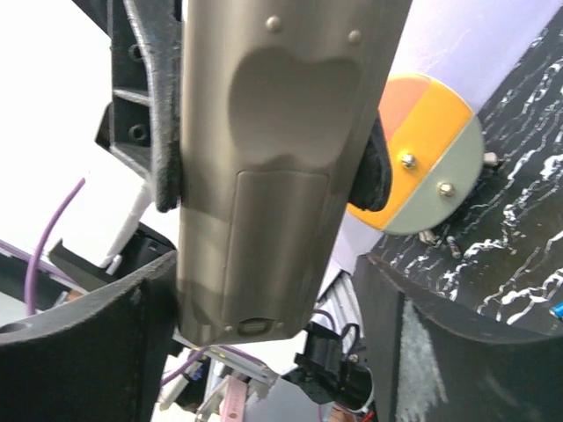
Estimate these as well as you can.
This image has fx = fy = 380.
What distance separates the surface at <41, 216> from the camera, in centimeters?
73.0 cm.

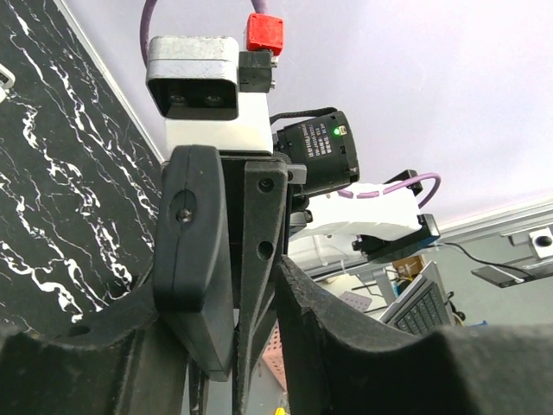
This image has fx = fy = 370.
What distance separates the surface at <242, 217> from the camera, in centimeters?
19.6 cm.

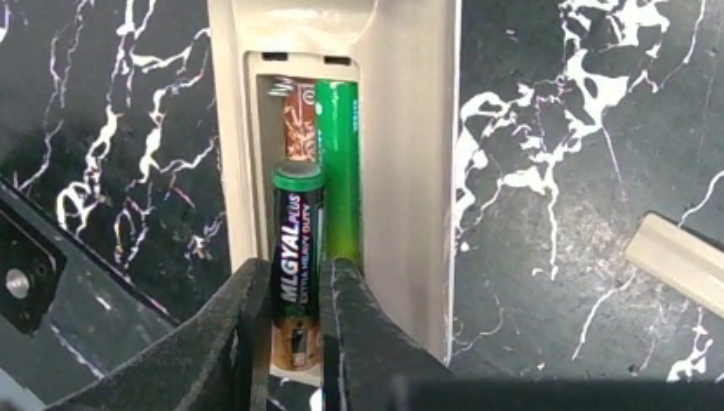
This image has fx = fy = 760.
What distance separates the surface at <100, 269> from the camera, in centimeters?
47.4 cm.

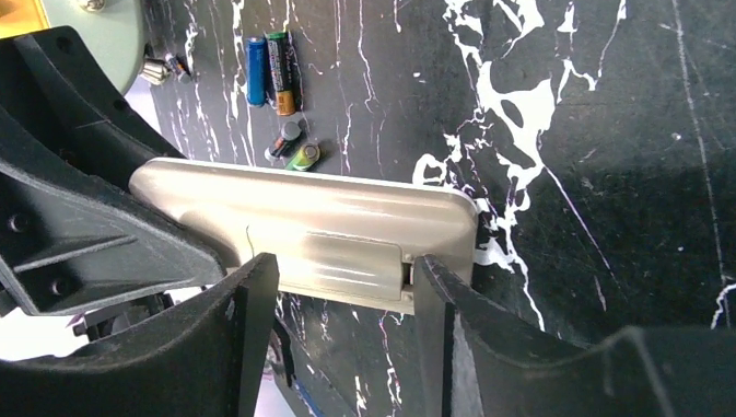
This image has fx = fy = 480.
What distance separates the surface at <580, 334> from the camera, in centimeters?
13.8 cm.

